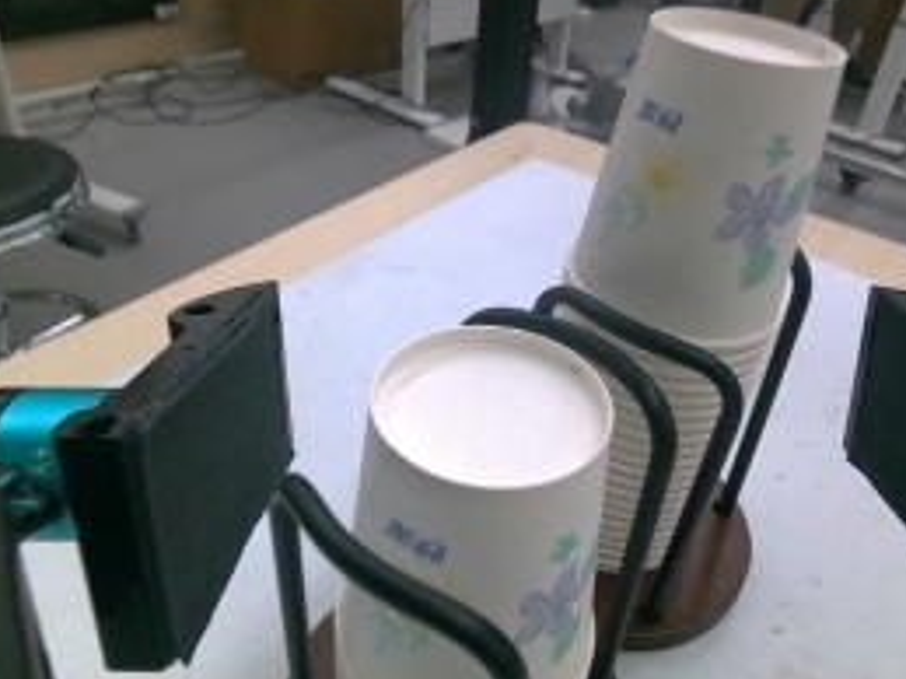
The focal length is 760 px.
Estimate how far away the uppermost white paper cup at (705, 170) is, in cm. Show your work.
True span ≈ 5.6 cm
Edges: (613, 140), (805, 204)
Span in pixels = sqrt((805 - 613)^2 + (204 - 140)^2) = 202 px
Distance from the camera = focal length * true span / span in pixels = 760 * 5.6 / 202 = 21.1 cm
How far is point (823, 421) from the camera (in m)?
0.387
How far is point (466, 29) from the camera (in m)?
2.228
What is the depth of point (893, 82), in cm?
236.6
